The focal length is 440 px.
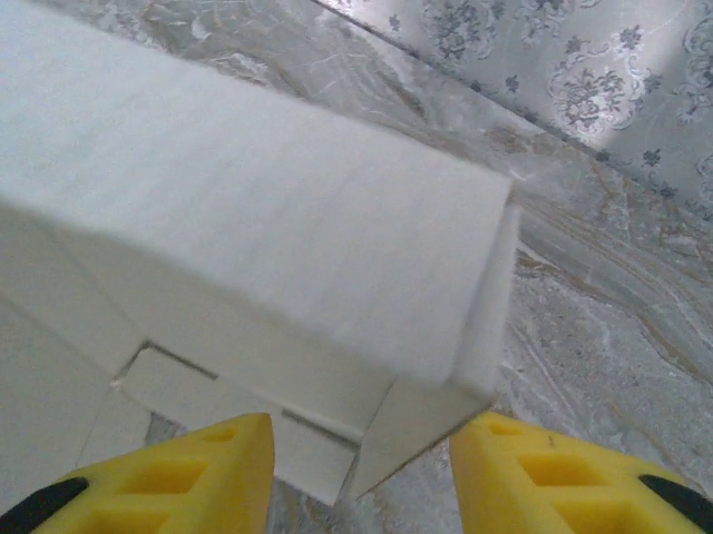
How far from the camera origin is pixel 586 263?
11.10 inches

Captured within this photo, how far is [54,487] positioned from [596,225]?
0.320 metres

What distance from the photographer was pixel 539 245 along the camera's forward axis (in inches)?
11.28

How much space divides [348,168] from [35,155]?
3.3 centimetres

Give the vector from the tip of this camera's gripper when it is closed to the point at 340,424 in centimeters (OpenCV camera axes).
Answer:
(-1.0, 4.6, 13.2)

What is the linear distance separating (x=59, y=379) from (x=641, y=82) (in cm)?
39.2

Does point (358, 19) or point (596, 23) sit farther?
point (358, 19)

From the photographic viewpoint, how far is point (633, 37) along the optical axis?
0.269 meters

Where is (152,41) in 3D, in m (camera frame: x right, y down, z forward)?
(-0.175, -0.192, 0.366)

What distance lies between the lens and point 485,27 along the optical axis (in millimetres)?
324

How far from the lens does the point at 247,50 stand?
367mm

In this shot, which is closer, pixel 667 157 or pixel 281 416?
pixel 281 416

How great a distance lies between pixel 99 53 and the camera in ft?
0.180

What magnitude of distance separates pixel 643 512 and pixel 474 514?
0.029m

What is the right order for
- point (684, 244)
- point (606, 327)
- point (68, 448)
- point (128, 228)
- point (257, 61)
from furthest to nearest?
point (257, 61) → point (684, 244) → point (606, 327) → point (68, 448) → point (128, 228)

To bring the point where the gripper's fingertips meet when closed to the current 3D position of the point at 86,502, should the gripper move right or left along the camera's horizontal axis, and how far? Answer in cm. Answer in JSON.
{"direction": "left", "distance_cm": 3.8}

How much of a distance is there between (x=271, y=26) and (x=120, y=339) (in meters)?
0.299

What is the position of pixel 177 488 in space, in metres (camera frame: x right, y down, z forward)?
(-0.031, 0.038, 0.073)

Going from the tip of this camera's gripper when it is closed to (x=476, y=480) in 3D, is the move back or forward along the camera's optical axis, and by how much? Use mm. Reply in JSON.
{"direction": "back", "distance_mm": 20}

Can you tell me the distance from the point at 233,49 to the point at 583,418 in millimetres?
376

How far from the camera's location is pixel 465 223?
0.155ft

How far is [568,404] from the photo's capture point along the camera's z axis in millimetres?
236

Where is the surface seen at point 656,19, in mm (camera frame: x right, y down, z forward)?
(177, -147, 256)

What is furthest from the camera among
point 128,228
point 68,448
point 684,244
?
point 684,244

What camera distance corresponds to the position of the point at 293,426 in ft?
0.734

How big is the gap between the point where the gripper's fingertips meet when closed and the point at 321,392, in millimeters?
143

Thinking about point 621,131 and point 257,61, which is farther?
point 257,61
